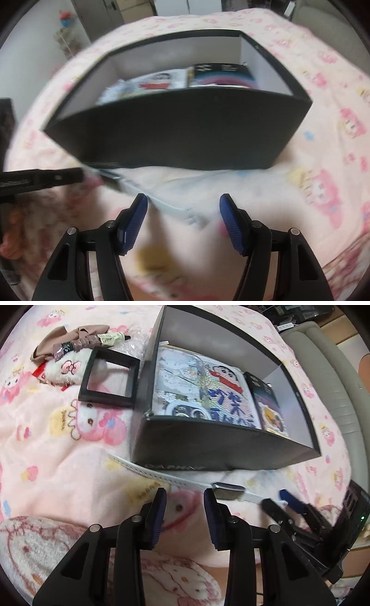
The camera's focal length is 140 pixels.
Query: Between the black box located at <208, 448> and the spot at pixel <119, 470>, which is nearer the lens?
Result: The black box located at <208, 448> is the nearer one.
Query: The spot at pixel <244, 468> further away than the spot at pixel <193, 507>?
Result: Yes
Query: What depth does the camera see the spot at pixel <95, 422> at?
Result: 142 millimeters.
